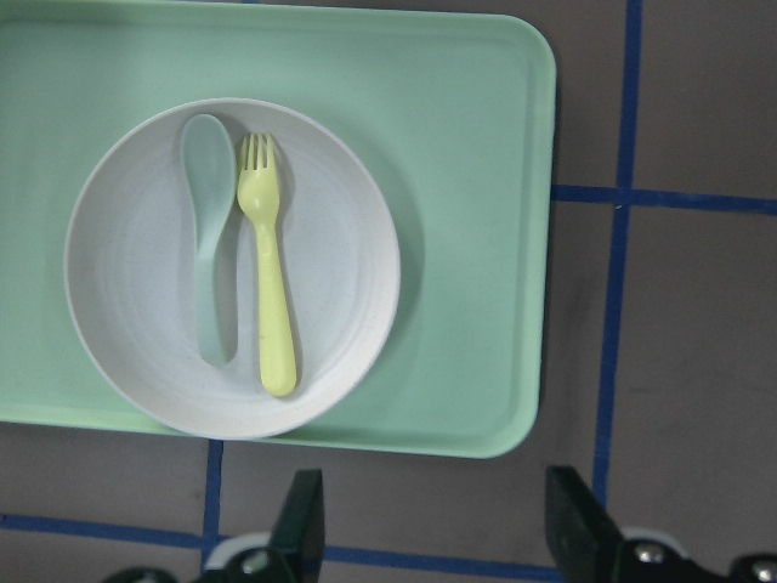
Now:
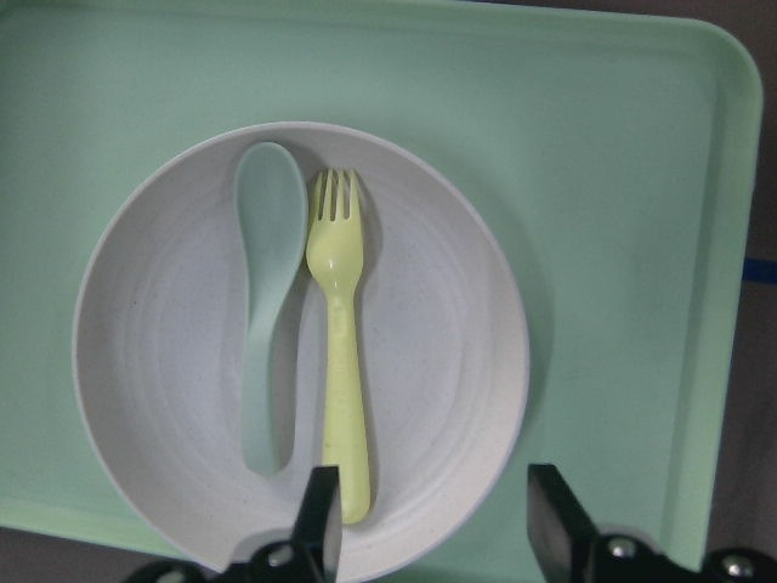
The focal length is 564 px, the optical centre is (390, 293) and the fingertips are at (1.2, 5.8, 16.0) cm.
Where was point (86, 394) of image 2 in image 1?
[77, 308]
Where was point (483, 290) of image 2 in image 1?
[370, 218]
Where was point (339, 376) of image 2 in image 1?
[268, 285]
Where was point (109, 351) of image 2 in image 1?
[92, 280]
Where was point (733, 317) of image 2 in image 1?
[546, 227]
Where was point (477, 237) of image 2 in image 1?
[362, 178]
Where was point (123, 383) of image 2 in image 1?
[104, 303]
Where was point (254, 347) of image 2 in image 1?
[202, 270]
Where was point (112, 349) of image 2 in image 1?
[94, 278]
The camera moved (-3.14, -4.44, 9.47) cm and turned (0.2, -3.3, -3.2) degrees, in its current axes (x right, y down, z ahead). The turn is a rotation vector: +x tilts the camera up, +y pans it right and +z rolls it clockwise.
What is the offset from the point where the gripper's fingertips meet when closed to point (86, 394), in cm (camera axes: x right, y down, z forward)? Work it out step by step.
Same point in image 1: (77, 308)
Lens distortion: small
With the camera's turn undone = (77, 308) rotated by (-0.2, 3.3, 3.2) degrees = (118, 293)
Shift in y = 293 - 394 = -101 px
Pixels from centre = 293 - 293 = 0 px
Depth = (focal length * move down - pixels from centre * move ahead) / shift = (564 * (-4.44) - 0 * 9.47) / (-101) = (-2504.16 - 0) / (-101) = -2504.16 / (-101) = 24.8 cm
Right of the camera = (x - centre x) * depth / focal length = (86 - 390) * 24.8 / 564 = -13.4 cm
Down from the camera = (y - centre y) * depth / focal length = (394 - 293) * 24.8 / 564 = 4.4 cm
From the fingertips = (right, down, depth) - fingertips = (-13.4, 4.4, 24.8) - (1.2, 5.8, 16.0) = (-14.6, -1.4, 8.8) cm
Between the fingers? no
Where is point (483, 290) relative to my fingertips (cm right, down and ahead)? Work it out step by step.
Same point in image 1: (370, 218)
Lens distortion: small
With the camera's turn undone = (370, 218) rotated by (-0.2, 3.3, 3.2) degrees = (407, 220)
Shift in x = 407 - 483 = -76 px
Pixels from centre = 407 - 390 = 17 px
Depth = (focal length * move right - pixels from centre * move ahead) / shift = (564 * (-3.14) - 17 * 9.47) / (-76) = (-1770.96 - 160.99) / (-76) = -1931.95 / (-76) = 25.4 cm
Right of the camera = (x - centre x) * depth / focal length = (483 - 390) * 25.4 / 564 = 4.2 cm
Down from the camera = (y - centre y) * depth / focal length = (290 - 293) * 25.4 / 564 = -0.1 cm
From the fingertips = (right, down, depth) - fingertips = (4.2, -0.1, 25.4) - (1.2, 5.8, 16.0) = (3.0, -5.9, 9.4) cm
Between the fingers? no
